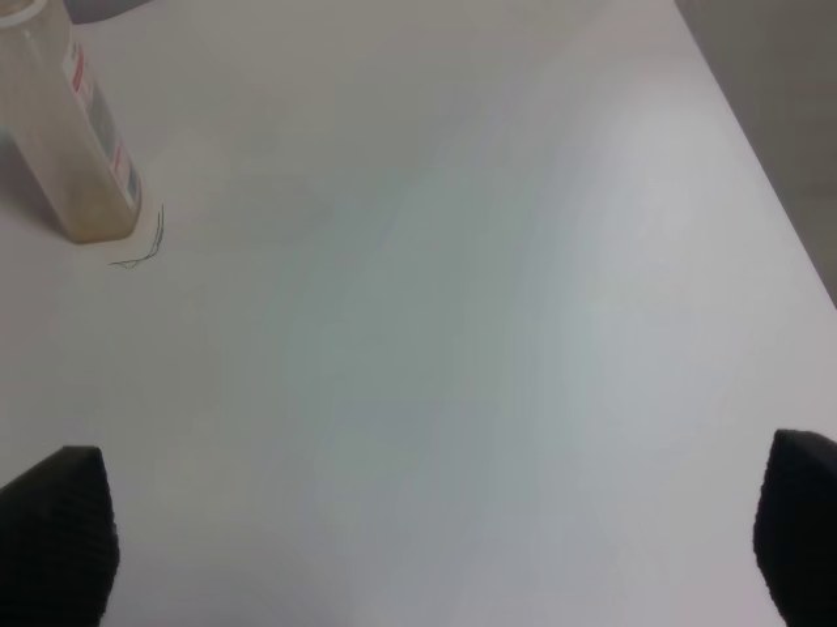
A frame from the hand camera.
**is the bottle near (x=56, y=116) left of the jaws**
Yes.

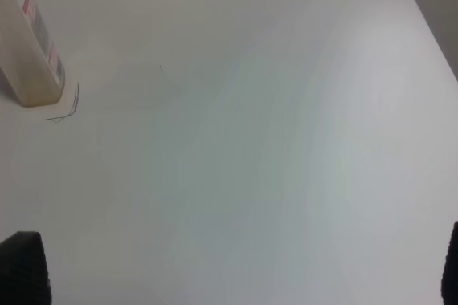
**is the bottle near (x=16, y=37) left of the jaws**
Yes.

